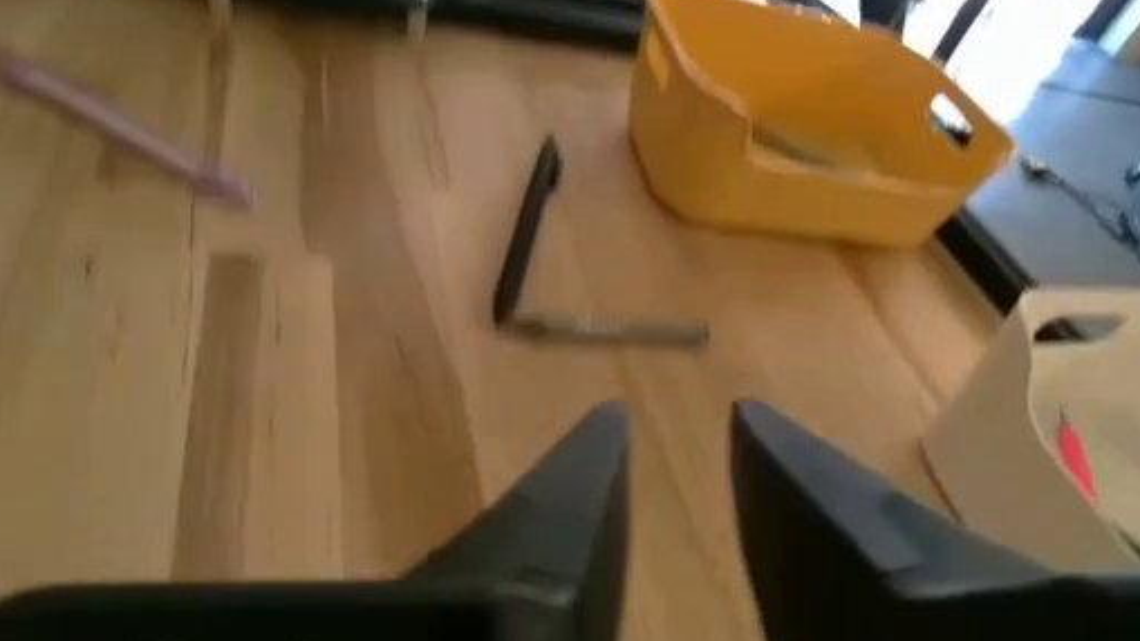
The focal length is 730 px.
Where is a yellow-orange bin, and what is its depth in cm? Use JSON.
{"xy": [809, 135], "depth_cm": 49.2}
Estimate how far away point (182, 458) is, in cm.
21.5
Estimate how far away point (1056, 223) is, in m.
2.652
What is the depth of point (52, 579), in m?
0.183
